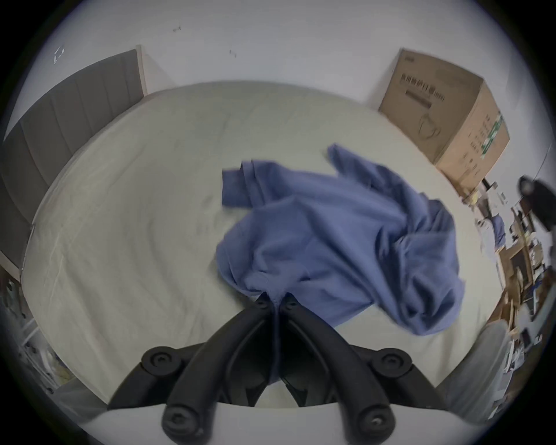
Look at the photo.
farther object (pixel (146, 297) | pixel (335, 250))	pixel (335, 250)
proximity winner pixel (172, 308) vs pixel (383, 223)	pixel (172, 308)
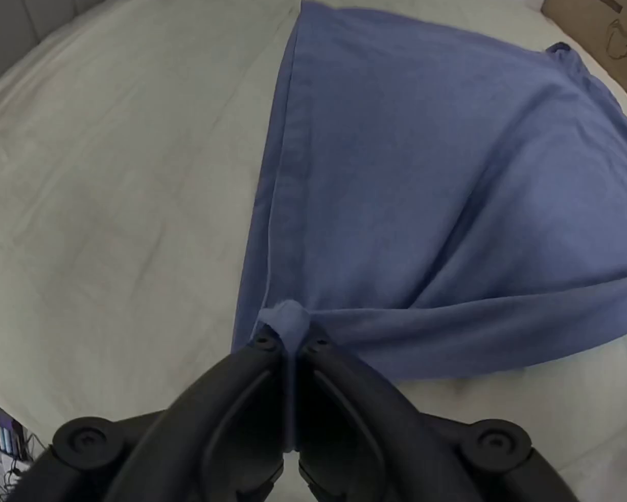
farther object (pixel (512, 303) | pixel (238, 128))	pixel (238, 128)
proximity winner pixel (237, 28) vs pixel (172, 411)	pixel (172, 411)
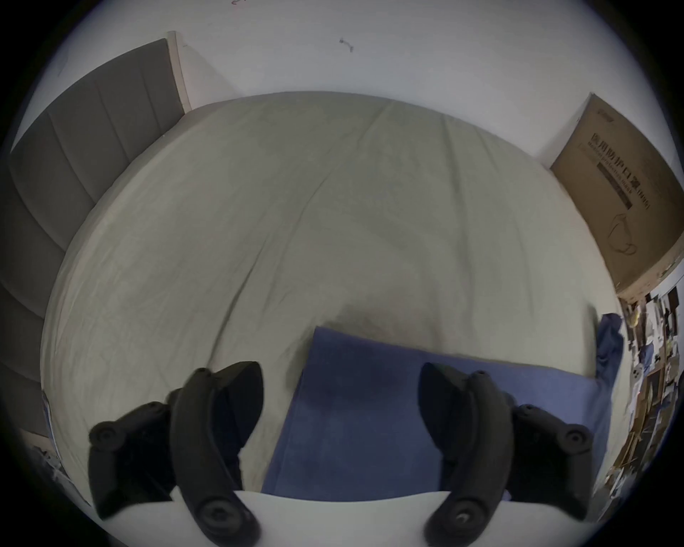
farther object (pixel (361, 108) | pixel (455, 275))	pixel (361, 108)
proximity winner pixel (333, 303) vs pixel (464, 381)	pixel (464, 381)
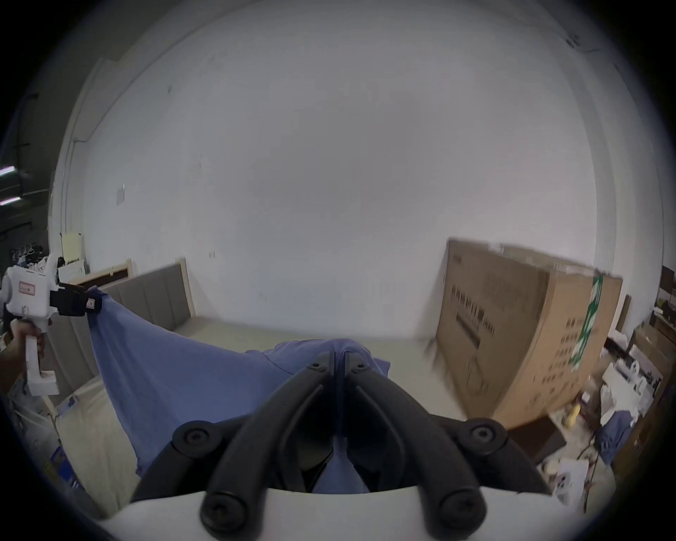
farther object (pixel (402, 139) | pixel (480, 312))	pixel (402, 139)
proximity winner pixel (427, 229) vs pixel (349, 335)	pixel (427, 229)
